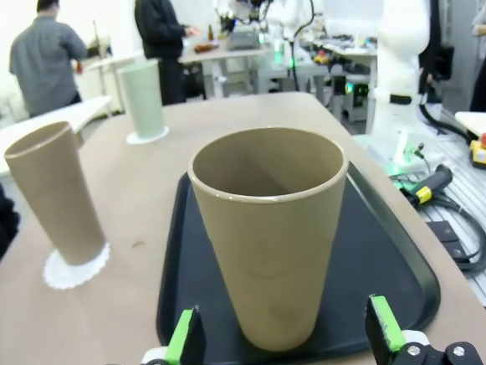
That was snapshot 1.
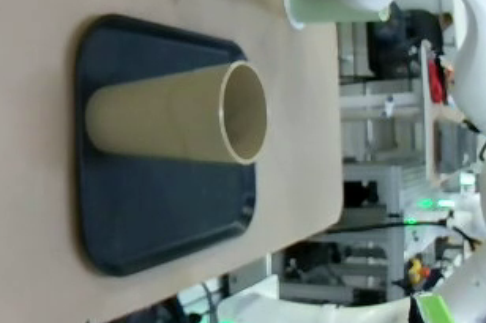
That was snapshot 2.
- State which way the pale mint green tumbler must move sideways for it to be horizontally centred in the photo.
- Left.
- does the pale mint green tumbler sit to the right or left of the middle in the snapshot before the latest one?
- Left.
